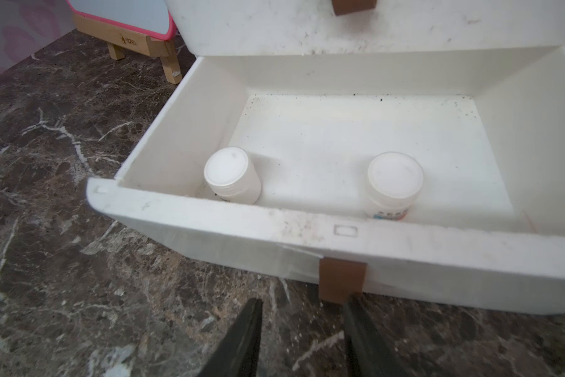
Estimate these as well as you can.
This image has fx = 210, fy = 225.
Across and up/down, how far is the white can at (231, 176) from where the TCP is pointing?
left 2 in, then up 1 in

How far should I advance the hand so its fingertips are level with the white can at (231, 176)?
3 in

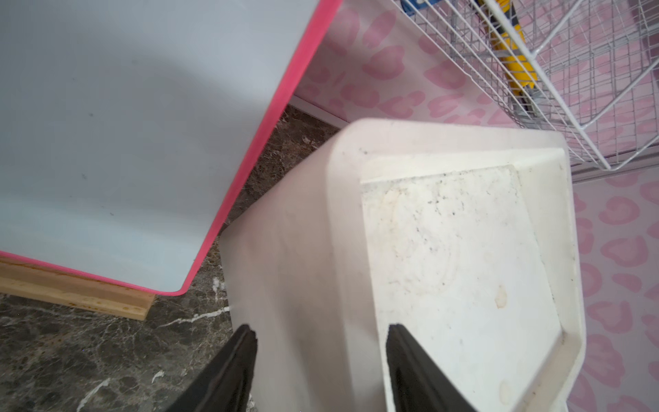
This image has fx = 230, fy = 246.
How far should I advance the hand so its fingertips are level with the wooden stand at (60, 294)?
3 in

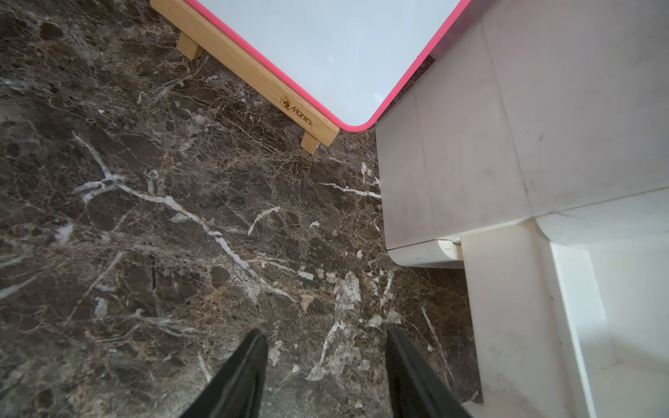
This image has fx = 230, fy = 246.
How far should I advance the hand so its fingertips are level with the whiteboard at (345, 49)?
7 in

